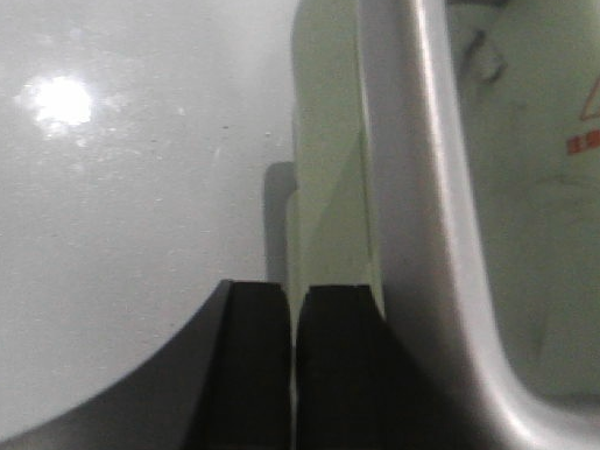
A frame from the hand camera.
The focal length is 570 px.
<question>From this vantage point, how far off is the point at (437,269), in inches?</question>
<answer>That's 4.0 in.</answer>
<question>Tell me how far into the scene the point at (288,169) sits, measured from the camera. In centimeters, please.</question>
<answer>It's about 33.8 cm away.</answer>
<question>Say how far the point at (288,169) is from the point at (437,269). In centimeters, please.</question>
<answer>The distance is about 24.2 cm.</answer>
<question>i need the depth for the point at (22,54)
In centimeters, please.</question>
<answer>About 30.9 cm.</answer>
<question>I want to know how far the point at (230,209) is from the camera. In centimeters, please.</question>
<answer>32.0 cm.</answer>
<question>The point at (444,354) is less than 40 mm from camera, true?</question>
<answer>no</answer>
